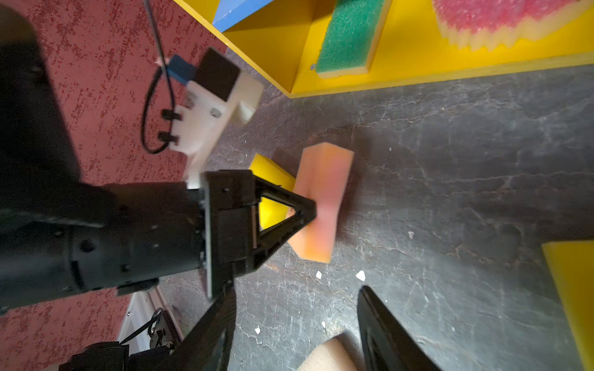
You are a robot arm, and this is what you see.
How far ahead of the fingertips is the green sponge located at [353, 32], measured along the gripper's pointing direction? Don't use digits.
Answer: Two hundred twenty millimetres
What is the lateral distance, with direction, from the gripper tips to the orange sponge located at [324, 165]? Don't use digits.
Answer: Right: thirty-two millimetres
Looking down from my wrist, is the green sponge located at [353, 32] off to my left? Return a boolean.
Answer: False
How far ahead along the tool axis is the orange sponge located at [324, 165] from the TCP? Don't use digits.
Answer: One hundred nineteen millimetres
